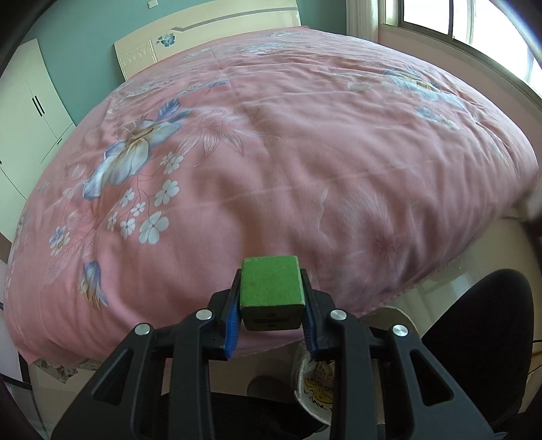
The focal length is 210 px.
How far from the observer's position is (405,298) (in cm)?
59.2

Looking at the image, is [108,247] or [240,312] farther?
[108,247]

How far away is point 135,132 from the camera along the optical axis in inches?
11.98

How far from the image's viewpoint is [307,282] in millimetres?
99

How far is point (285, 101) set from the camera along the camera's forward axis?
26.5 cm

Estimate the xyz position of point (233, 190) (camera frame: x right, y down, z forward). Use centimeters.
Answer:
(-3.3, -2.8, 16.7)

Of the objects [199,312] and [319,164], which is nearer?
[199,312]

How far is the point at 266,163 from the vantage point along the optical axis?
6.97 inches

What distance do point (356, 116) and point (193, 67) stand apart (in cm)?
73.3

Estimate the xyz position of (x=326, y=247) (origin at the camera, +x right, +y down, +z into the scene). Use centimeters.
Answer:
(4.1, 1.7, 15.4)

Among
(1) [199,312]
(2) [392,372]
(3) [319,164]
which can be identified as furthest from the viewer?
(3) [319,164]

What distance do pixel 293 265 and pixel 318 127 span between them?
0.17 metres

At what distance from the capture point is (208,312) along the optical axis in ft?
0.25

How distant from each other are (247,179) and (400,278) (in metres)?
0.19

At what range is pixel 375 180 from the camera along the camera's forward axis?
16.1 centimetres

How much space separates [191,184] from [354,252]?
0.15 meters

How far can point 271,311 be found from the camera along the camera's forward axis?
0.09 meters
